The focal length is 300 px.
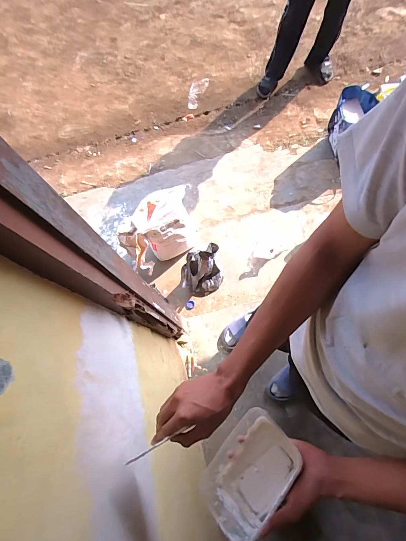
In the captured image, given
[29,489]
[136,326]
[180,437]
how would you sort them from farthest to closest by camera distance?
[136,326] → [180,437] → [29,489]

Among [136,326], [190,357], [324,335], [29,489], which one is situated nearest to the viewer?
[29,489]

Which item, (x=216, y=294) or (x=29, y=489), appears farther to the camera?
(x=216, y=294)

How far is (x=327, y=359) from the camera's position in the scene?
1.364ft

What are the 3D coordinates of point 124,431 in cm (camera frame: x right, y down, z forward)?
(-14.2, 29.1, 54.7)

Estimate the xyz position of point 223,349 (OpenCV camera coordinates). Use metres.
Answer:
(0.093, 0.363, 1.387)

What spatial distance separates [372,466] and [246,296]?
1.09 meters

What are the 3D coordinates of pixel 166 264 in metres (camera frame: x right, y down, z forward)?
(-0.192, -0.033, 1.595)

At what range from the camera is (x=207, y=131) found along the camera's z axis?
1.80m

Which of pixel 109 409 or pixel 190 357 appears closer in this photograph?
pixel 109 409

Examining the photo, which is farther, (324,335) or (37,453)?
(324,335)

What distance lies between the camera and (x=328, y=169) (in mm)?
1659

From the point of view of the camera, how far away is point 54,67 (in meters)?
2.05

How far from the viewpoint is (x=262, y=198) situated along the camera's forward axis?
1.67 m

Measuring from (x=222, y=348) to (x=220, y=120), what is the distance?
1364 millimetres

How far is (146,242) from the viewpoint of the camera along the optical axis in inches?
55.76

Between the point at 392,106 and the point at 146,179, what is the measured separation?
5.299 ft

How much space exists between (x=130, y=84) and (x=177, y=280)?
1375 mm

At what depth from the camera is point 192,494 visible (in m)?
0.85

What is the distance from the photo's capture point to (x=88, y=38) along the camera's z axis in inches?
81.17

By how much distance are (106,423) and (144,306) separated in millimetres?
316

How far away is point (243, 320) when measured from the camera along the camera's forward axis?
4.478ft

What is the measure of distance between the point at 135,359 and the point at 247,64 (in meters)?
2.00
